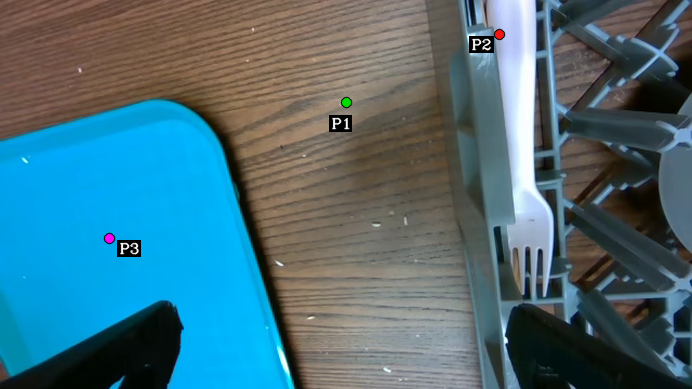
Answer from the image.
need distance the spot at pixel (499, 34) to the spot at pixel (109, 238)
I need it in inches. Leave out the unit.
12.7
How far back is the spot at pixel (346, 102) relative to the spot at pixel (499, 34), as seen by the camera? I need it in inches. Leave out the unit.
2.2
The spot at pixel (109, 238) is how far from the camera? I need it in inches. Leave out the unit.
11.6
